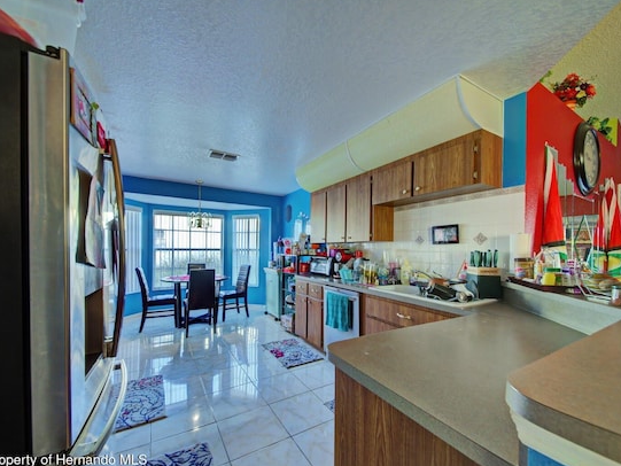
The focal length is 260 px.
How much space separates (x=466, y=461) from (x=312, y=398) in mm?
1961

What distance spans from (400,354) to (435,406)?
309mm

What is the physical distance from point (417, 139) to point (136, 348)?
4109mm

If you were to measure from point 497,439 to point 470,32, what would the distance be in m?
1.82

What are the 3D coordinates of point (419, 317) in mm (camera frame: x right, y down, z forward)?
(833, 648, 2004)

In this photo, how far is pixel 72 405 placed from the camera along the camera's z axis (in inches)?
28.2

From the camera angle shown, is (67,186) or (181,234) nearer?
(67,186)

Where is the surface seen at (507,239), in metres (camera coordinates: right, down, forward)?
(1.53, 0.05, 2.05)

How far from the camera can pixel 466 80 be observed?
6.11ft

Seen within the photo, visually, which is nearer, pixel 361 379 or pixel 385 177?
pixel 361 379

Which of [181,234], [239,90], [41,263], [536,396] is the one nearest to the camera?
[536,396]

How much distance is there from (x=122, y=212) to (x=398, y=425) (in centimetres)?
129

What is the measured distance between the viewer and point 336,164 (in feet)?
10.5

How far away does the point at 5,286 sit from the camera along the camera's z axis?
2.13 feet

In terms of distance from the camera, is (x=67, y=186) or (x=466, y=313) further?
(x=466, y=313)

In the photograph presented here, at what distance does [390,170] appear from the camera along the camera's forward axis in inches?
106

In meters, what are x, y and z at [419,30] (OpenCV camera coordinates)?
(0.58, -1.08, 1.42)

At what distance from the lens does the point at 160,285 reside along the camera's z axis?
548 centimetres

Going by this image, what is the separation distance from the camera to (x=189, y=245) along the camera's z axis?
19.3ft

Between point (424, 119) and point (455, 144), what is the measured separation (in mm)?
315

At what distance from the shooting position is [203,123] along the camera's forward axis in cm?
249

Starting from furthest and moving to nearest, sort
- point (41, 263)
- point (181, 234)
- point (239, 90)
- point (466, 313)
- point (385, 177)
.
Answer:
point (181, 234) → point (385, 177) → point (239, 90) → point (466, 313) → point (41, 263)

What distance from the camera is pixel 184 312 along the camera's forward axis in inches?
165
